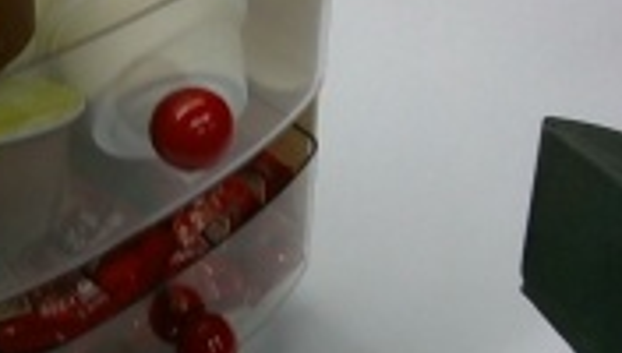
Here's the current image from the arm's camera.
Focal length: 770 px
Measure point (213, 160) to point (461, 231), straight line. Give it in cm.
=> 18.6 cm
Can you see a red knob? Return a boolean.
=> true
distance from point (337, 326) to point (422, 224), in cm?
=> 6.1 cm
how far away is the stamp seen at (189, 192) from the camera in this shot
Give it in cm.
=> no stamp in view
